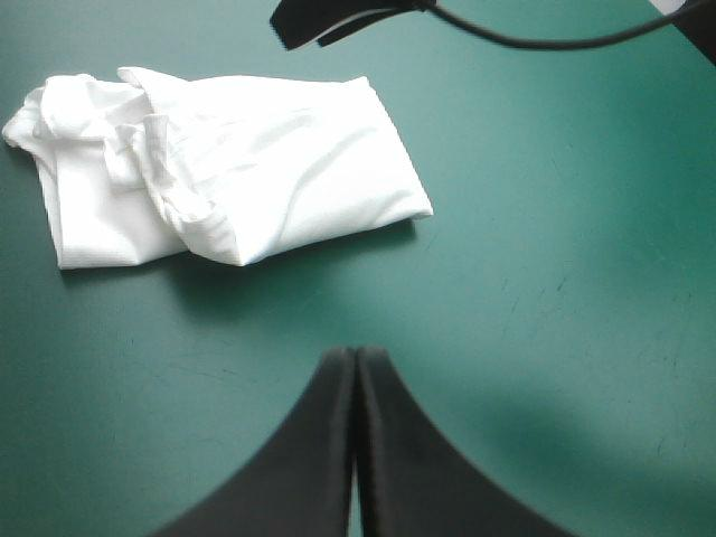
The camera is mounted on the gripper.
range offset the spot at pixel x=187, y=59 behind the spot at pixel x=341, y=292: 8.9 centimeters
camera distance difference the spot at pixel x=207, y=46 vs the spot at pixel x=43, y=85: 7.0 centimeters
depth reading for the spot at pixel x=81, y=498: 29.4 centimeters
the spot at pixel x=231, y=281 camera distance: 38.4 centimeters
